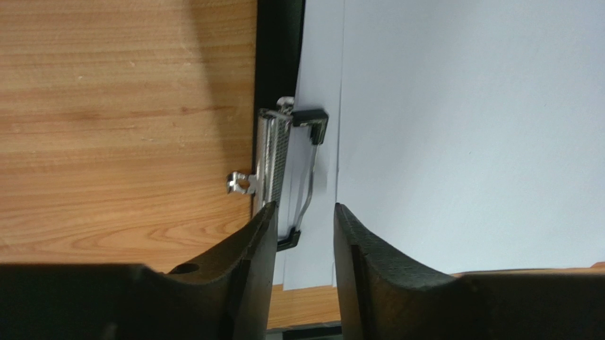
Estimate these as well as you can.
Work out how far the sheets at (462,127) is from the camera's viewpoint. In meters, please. Looks like 0.152 m.
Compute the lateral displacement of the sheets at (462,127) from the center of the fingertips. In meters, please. 0.078 m right or so.
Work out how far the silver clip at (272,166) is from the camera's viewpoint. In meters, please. Close to 0.145 m.
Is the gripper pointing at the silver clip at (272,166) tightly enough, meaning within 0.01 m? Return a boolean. False
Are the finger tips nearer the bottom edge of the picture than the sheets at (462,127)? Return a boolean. True.
